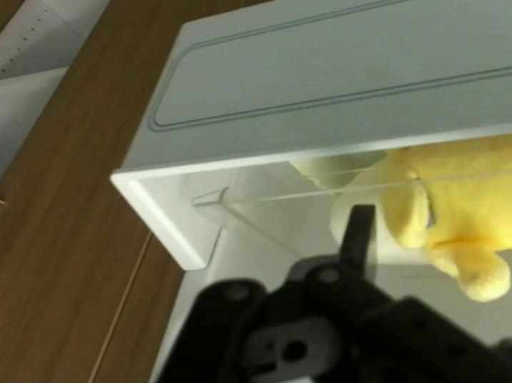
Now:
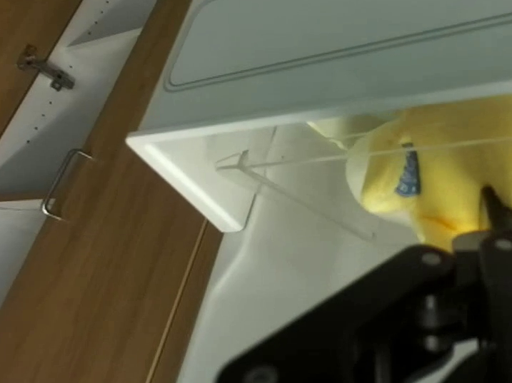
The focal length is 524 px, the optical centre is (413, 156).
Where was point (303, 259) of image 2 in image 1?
hidden
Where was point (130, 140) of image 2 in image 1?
[114, 176]
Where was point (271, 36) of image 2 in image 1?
[259, 83]
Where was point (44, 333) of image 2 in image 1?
out of view
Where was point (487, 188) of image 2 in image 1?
moved
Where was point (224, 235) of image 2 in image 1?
[186, 273]
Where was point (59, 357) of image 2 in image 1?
out of view
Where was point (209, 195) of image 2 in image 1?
[180, 232]
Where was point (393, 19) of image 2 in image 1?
[376, 73]
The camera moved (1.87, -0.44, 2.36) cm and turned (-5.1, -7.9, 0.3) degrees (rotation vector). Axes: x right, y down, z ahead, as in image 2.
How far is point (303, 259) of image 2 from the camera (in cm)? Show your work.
In image 1: hidden, so can't triangulate
Estimated depth ≈ 29.7 cm
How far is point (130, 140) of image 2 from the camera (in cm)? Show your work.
In image 1: (114, 176)
Lens distortion: small
With the camera's turn undone = (114, 176) rotated by (5.1, 7.9, -0.3) degrees = (203, 131)
Shift in x = 203 - 130 = 73 px
Pixels from centre = 203 - 413 = -210 px
Depth = (focal length * move right - pixels from centre * move ahead) / shift = (524 * 1.87 - (-210) * 2.36) / 73 = (979.88 - (-495.6)) / 73 = 1475.48 / 73 = 20.2 cm
